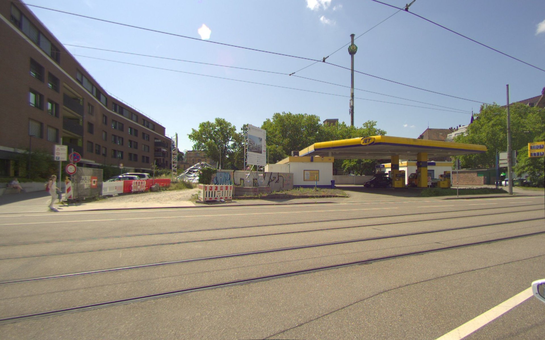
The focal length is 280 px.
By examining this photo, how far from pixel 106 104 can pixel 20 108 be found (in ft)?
99.5

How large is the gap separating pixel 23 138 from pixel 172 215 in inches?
1046

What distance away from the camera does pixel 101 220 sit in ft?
30.3

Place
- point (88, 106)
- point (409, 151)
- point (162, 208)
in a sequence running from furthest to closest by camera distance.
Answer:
point (88, 106) > point (409, 151) > point (162, 208)

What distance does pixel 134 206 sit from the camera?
48.3ft

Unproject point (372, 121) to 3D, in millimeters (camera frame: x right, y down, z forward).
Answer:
(26979, -13378, 76875)

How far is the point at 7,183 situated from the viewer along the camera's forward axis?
22.1m

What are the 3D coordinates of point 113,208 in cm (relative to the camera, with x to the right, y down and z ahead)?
(-785, 173, 1360)

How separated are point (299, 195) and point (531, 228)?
14.6m

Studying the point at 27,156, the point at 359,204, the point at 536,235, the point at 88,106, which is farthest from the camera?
the point at 88,106

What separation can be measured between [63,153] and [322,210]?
15.7m

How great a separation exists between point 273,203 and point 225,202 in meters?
2.94

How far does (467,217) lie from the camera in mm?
10553

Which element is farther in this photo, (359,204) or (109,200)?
(109,200)

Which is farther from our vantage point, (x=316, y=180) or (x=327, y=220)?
(x=316, y=180)

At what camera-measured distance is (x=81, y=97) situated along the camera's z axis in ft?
138

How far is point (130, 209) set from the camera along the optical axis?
43.9ft

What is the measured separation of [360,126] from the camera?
7709 cm

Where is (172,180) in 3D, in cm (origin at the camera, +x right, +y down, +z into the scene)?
(-1207, 90, 3298)

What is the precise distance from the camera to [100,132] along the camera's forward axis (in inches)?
2007

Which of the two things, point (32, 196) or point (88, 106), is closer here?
point (32, 196)

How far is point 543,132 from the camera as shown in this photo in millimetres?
39506

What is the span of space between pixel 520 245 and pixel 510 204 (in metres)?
12.2
